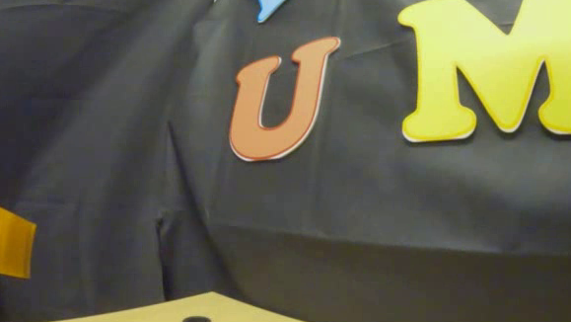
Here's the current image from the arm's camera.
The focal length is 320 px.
Q1. Hey, which is nearer the camera, pixel [285, 247] or pixel [367, 166]? Reply in plain English.
A1. Going with pixel [367, 166].

Q2. Hey, which is nearer the camera, pixel [149, 283] or pixel [450, 187]? Reply in plain English.
A2. Going with pixel [450, 187].

Q3. Hey, which is nearer the camera, pixel [411, 44] or pixel [556, 60]? Reply in plain English.
A3. Going with pixel [556, 60].

Q4. Looking at this photo, what's the depth of pixel [354, 80]? Measure in inches. No need to be exact. Reply in plain English.
A4. Roughly 23 inches.

Q5. distance pixel [556, 60] and pixel [354, 80]
Measure in inches. No need to be exact. Reply in plain English.
A5. Approximately 14 inches.

